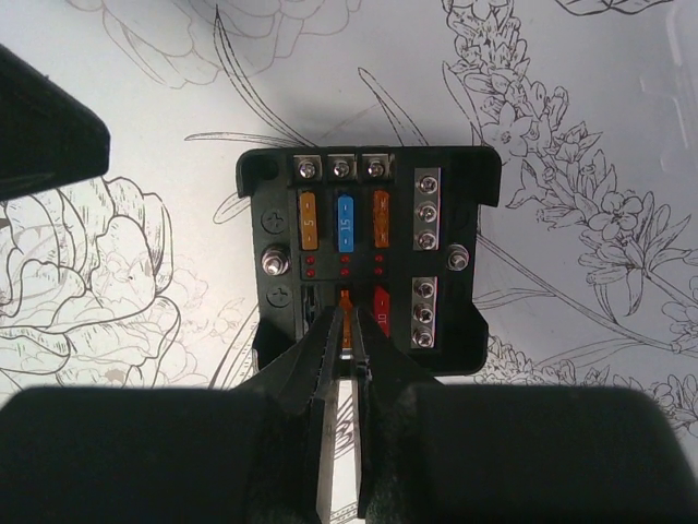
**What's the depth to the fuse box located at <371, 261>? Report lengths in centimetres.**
15.7 cm from the camera.

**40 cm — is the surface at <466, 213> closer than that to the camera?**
Yes.

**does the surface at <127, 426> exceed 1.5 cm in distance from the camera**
Yes.

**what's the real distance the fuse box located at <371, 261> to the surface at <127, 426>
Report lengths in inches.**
Just about 5.0 in.

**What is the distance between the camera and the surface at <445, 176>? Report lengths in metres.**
Estimated at 0.150 m.

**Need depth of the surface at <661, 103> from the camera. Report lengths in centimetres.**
Estimated at 17.2 cm.

